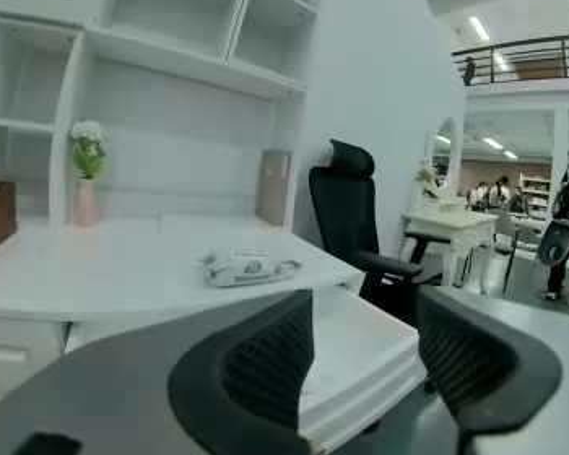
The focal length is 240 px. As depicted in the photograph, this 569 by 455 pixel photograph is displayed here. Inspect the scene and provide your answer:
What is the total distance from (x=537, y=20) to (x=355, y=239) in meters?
4.779

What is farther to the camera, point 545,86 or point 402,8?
point 545,86

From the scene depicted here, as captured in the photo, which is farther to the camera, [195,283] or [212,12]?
[212,12]

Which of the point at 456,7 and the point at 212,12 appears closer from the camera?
the point at 212,12

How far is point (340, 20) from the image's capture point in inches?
36.69

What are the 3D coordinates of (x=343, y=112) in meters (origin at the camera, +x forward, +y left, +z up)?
(1.106, -0.272, 0.568)

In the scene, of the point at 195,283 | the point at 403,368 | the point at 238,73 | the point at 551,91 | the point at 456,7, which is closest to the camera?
the point at 403,368

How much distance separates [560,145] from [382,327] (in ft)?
13.058

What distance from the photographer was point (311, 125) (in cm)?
104.7

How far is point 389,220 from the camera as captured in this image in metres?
1.486

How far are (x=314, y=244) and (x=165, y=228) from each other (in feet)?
2.291

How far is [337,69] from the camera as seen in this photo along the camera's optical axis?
1.012 m

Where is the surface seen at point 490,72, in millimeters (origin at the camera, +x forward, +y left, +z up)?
(2540, -3276, 2549)

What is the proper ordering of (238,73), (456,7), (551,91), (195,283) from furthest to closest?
(456,7) > (551,91) > (238,73) > (195,283)

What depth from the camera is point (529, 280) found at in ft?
6.279

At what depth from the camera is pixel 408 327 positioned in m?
0.438

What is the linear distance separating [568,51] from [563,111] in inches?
44.68

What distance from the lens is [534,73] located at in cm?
198.6

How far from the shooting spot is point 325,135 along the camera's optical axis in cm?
109.4

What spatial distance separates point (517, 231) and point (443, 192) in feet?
3.411

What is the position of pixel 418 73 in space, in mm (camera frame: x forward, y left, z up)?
(1313, -888, 1080)

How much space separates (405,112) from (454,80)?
0.968 m

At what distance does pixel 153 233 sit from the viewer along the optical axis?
2.345ft
